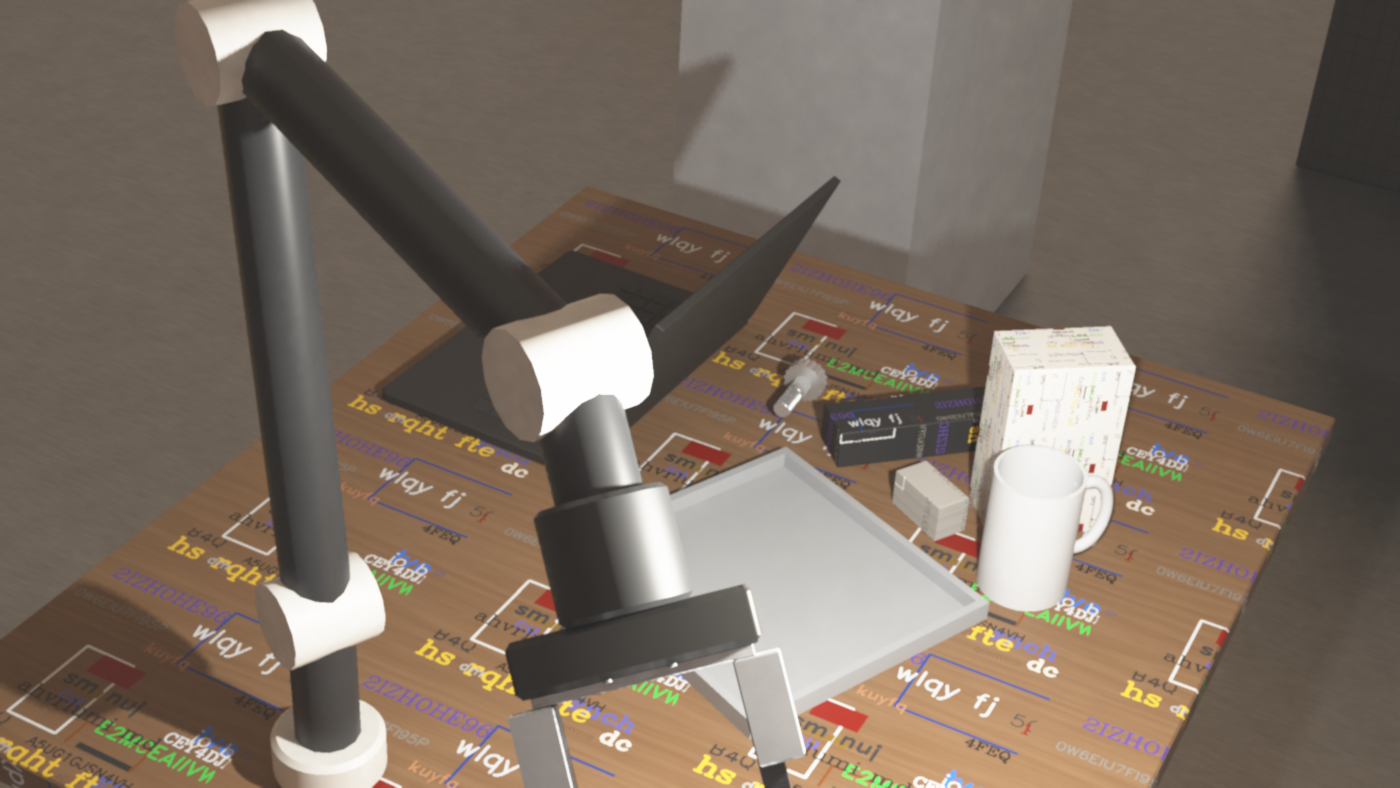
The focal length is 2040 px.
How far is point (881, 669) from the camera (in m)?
1.566
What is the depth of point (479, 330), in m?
1.064
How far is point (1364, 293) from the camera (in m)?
3.450
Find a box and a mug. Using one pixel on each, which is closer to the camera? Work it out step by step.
Box: at (903, 426), depth ≈ 178.0 cm
Mug: at (1036, 526), depth ≈ 159.0 cm
Depths: 159.0 < 178.0
Answer: mug
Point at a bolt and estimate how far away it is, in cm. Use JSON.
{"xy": [801, 385], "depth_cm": 184.4}
